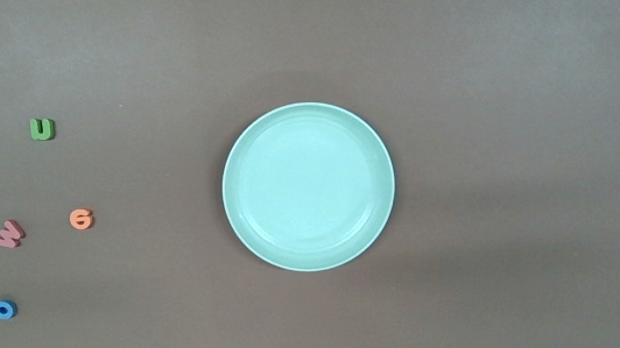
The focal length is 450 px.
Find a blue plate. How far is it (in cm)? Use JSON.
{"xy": [308, 182], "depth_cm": 53.8}
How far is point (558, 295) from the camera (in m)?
0.57
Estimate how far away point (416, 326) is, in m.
0.58
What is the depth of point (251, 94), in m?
0.52
